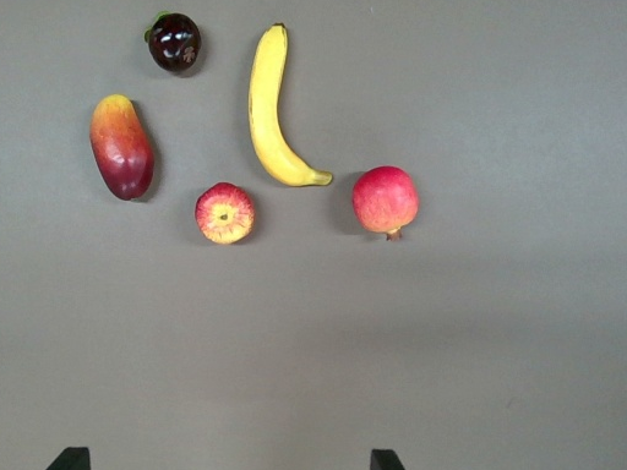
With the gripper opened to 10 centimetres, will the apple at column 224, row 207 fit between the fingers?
Yes

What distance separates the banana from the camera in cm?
56.0

